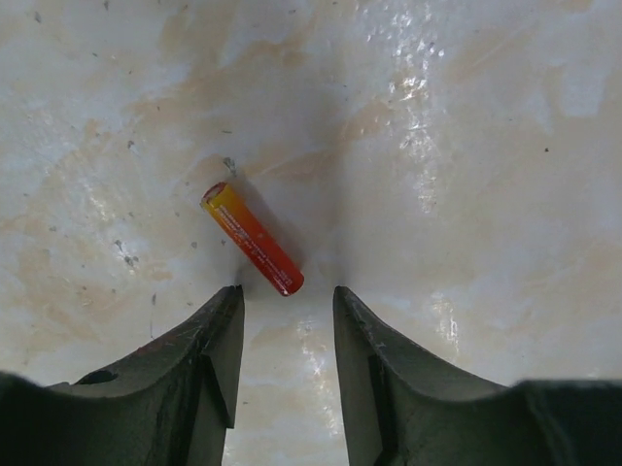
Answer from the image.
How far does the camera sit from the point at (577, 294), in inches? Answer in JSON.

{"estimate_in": 6.2}

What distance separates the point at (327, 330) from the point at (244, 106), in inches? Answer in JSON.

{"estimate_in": 3.5}

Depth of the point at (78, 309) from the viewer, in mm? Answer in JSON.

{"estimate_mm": 156}

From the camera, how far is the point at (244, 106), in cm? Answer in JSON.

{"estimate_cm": 12.2}

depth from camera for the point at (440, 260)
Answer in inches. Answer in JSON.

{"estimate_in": 5.9}

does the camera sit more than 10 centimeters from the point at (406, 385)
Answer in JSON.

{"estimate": false}

